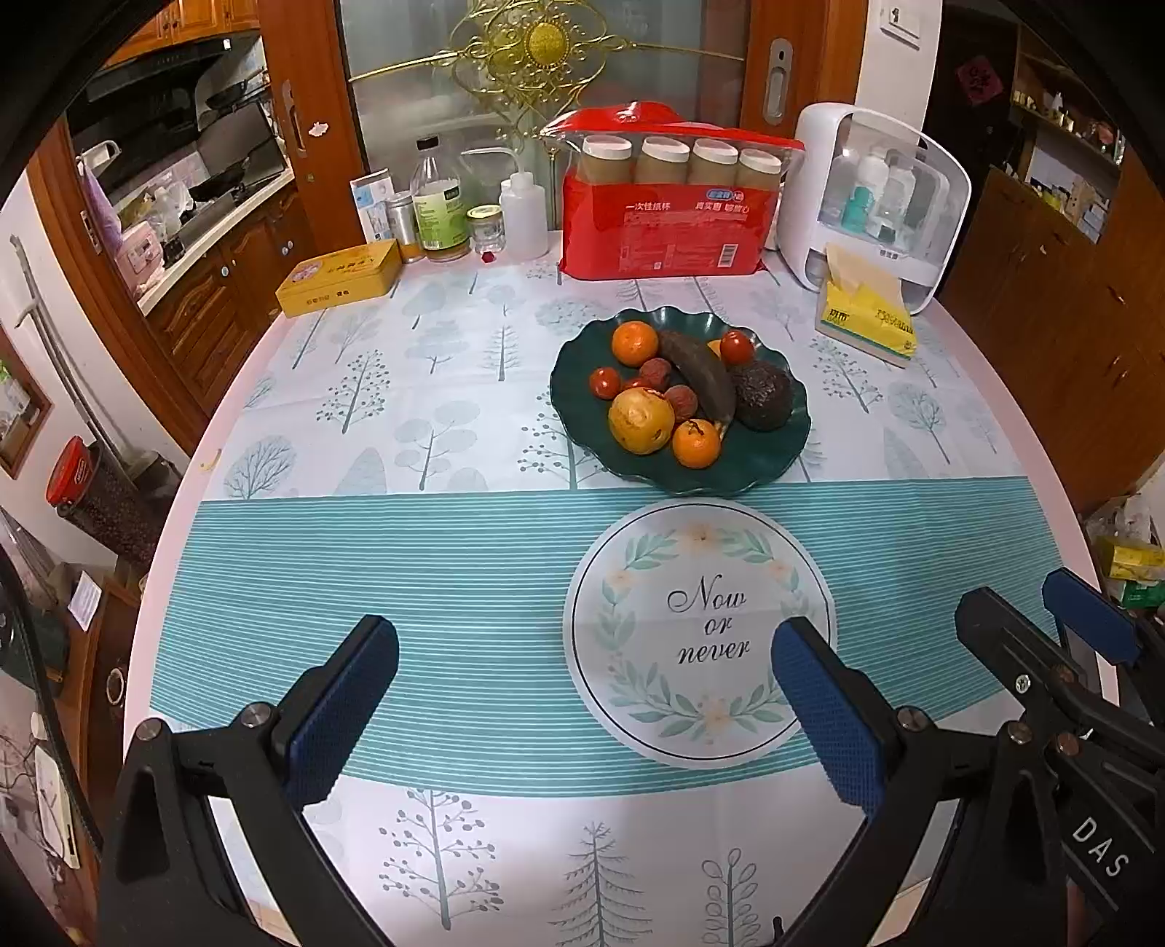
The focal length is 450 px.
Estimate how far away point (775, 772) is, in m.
0.23
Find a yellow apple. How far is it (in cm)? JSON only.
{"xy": [641, 421], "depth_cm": 33.6}
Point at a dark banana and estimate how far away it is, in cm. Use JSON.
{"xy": [703, 376], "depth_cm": 36.1}
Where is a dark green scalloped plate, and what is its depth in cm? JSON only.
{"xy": [783, 460], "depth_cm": 34.7}
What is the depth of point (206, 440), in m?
0.41
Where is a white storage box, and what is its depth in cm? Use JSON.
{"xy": [874, 197], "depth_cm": 44.3}
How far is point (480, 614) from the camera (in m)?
0.30
